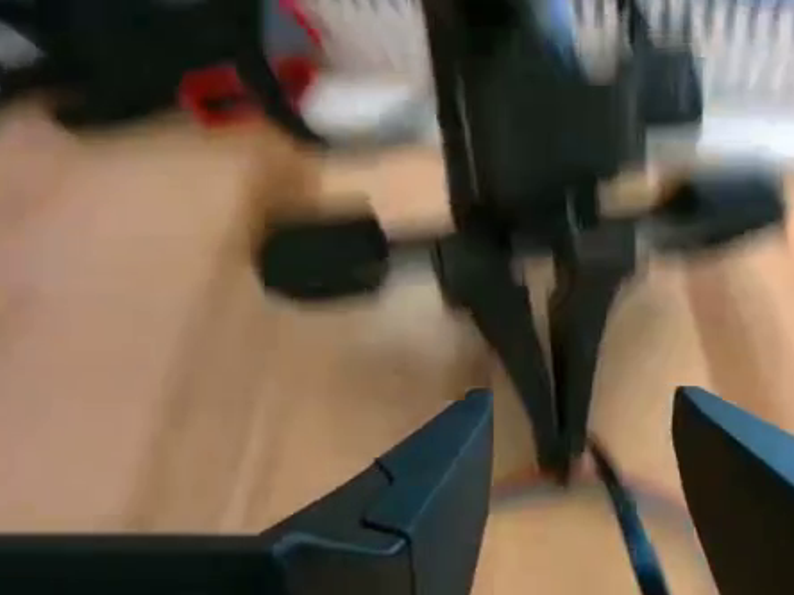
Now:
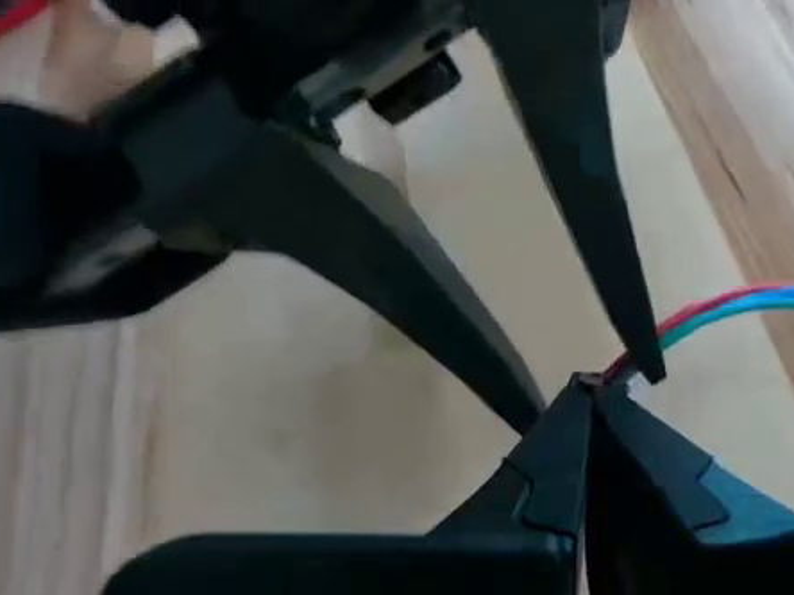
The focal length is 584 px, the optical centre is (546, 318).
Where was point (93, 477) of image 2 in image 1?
[213, 448]
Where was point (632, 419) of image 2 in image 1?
on the gripper
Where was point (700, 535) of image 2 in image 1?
on the gripper
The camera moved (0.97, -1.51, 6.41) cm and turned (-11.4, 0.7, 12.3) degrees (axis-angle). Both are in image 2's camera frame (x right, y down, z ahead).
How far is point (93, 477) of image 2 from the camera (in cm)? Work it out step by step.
In image 1: (213, 448)
Lens distortion: small
With the camera's turn undone = (213, 448) rotated by (11.4, -0.7, -12.3) degrees = (238, 397)
Disparity in x = 238 − 93 = 145 px
Pixels from centre = 238 − 546 = -308 px
Depth = (focal length × move right − pixels from centre × move ahead) / disparity = (584 × 0.97 − (-308) × 6.41) / 145 = (566.48 − (-1974.28)) / 145 = 2540.76 / 145 = 17.5 cm
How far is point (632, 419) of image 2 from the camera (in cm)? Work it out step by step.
In image 1: it moves with the camera, so can't triangulate
Depth by eye ≈ 8.9 cm
